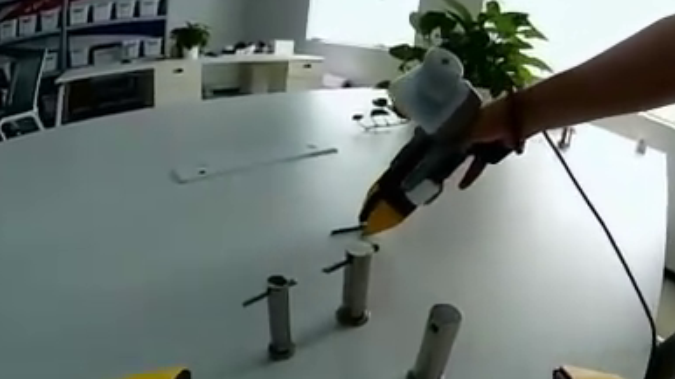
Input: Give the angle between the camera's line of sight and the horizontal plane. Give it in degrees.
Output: approx. 23°
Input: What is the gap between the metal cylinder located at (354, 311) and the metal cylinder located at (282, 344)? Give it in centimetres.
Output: approx. 4.9 cm
